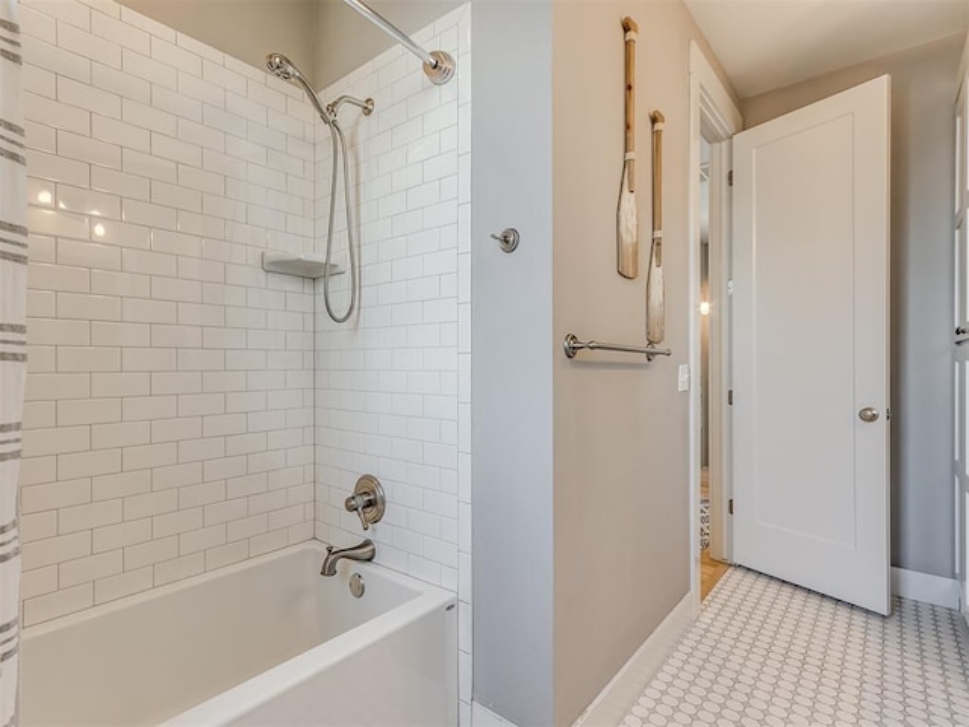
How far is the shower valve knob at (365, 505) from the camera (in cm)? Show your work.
Opposite edges: (354, 485), (383, 518)
Real size ~ 15.2 cm
Apparent size = sqrt((383 - 354)**2 + (518 - 485)**2) = 44 px
Focal length ~ 500 px
Depth = focal length * real size / apparent size = 500 * 15.2 / 44 = 172.7 cm
